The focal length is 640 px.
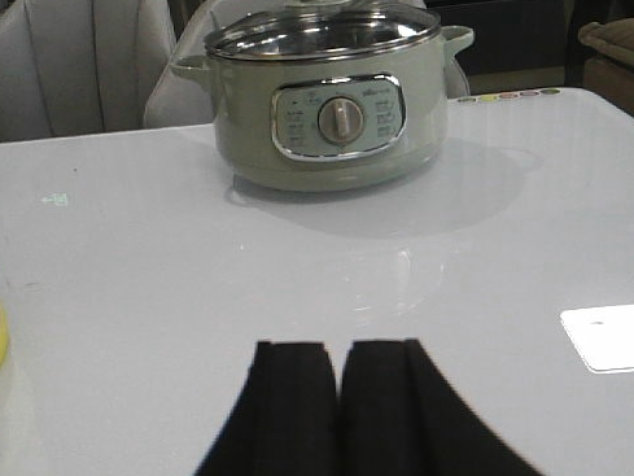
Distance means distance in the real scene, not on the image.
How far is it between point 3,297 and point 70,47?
3.590 ft

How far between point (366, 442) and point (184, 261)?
1.502 ft

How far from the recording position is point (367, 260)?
0.507m

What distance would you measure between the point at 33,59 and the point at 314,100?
113.8cm

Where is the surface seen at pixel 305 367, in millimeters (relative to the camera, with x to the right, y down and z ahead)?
(-2, 21, 106)

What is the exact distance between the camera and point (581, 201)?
0.562 meters

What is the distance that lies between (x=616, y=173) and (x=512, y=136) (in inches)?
5.54

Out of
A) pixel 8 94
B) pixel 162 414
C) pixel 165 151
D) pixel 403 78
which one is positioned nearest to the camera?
pixel 162 414

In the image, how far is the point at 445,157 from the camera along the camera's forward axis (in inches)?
26.95

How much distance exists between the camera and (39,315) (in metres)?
0.482

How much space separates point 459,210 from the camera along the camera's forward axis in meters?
0.569

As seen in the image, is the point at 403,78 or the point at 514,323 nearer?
the point at 514,323

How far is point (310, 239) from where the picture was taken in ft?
1.798

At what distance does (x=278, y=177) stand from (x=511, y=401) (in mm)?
317

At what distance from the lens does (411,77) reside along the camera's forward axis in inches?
22.59

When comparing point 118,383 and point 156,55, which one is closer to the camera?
point 118,383

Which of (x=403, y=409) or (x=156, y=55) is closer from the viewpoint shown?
(x=403, y=409)

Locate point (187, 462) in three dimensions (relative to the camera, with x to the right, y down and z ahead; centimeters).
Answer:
(-6.8, 11.7, 34.2)

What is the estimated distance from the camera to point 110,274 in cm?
52.7

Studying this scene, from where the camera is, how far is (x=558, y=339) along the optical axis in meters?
0.399

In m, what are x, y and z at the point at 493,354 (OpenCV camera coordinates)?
(0.108, 0.071, 0.391)

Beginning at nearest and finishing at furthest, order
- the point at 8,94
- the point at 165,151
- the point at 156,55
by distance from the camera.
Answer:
the point at 165,151
the point at 156,55
the point at 8,94

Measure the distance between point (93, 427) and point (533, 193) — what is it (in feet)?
1.364
